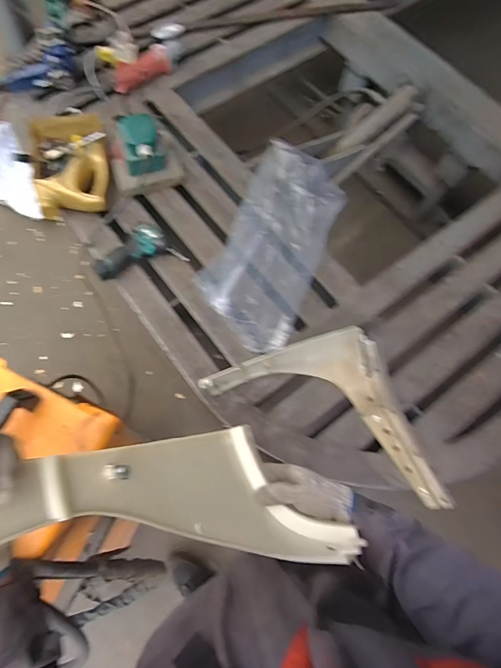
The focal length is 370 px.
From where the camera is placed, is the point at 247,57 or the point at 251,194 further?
the point at 247,57

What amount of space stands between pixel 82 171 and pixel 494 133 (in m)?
1.31

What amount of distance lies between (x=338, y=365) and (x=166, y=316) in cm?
45.3

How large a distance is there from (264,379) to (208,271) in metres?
0.33

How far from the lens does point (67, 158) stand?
3.503ft

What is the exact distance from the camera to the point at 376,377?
92.0cm

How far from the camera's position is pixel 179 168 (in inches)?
45.17

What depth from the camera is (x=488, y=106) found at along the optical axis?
136.4 centimetres

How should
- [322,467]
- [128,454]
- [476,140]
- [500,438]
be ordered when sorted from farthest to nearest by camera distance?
[476,140] > [500,438] > [322,467] > [128,454]

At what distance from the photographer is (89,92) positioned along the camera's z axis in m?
1.24

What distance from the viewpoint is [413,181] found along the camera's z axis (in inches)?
66.60

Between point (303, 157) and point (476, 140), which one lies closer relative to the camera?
point (303, 157)

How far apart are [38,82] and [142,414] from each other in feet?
3.81

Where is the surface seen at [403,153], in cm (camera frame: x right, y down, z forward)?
(59.1, -70.2, 161.9)

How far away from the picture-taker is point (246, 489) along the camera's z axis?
50.1 centimetres

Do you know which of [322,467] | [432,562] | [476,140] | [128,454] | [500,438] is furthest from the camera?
[476,140]

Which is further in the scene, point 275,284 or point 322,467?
point 275,284

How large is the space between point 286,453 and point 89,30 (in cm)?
147.3

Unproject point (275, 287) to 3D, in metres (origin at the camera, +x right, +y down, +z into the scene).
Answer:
(0.060, -0.117, 1.002)

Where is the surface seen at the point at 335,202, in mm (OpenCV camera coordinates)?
(213, -335, 1032)

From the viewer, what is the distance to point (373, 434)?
92.5cm

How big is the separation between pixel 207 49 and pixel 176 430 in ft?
4.45

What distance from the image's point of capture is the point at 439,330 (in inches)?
42.01
